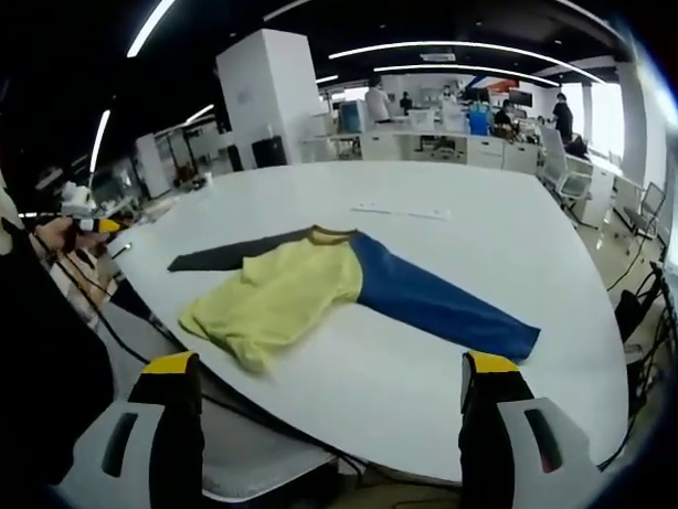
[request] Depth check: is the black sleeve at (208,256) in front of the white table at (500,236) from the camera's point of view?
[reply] No
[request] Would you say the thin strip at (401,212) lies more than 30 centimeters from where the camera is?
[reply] Yes
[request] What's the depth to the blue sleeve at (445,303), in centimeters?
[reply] About 35.1 centimeters
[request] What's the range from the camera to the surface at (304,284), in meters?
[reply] About 0.448 meters
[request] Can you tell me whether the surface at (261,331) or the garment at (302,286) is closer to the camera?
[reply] The surface at (261,331)
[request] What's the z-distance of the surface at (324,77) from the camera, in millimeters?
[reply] About 4953 millimeters
